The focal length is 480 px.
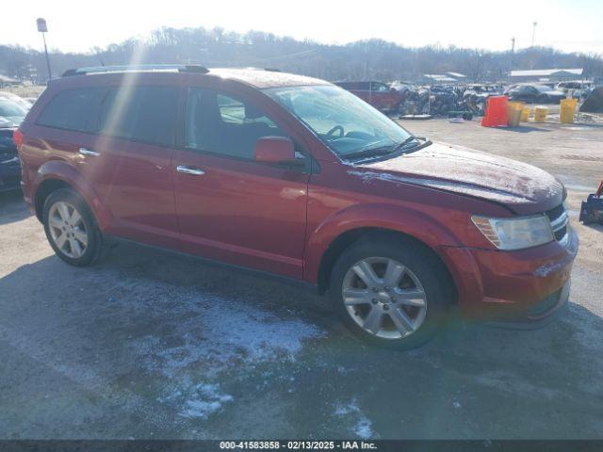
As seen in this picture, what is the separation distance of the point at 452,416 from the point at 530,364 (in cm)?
82

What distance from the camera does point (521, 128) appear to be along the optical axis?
18.2 m

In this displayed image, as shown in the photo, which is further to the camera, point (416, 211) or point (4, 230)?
point (4, 230)

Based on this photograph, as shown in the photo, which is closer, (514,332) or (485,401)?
(485,401)

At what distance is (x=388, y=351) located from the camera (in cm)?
327

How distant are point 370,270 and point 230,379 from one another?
1.12 m

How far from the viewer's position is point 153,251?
4238mm

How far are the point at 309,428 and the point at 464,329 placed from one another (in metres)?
1.56

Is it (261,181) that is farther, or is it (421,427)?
(261,181)

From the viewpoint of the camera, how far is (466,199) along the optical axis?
2859 mm

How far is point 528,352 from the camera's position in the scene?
328cm

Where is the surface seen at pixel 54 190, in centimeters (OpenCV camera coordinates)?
(-241, -34, 471)

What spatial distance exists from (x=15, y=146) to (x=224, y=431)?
6331 mm

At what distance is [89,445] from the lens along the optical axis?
8.08ft

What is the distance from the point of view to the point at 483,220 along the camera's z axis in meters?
2.80

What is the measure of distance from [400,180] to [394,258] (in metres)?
0.50

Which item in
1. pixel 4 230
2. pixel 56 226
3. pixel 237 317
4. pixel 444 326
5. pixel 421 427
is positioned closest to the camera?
pixel 421 427

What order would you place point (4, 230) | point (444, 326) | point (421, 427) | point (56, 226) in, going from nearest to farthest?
point (421, 427) → point (444, 326) → point (56, 226) → point (4, 230)

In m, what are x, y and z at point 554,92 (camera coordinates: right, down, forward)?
(19.37, -10.21, 37.06)

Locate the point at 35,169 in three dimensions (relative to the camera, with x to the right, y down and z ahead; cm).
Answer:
(-261, -56, 474)

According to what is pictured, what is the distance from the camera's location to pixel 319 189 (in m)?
3.22

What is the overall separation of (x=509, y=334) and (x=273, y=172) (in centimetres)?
208

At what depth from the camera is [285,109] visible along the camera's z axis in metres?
3.46
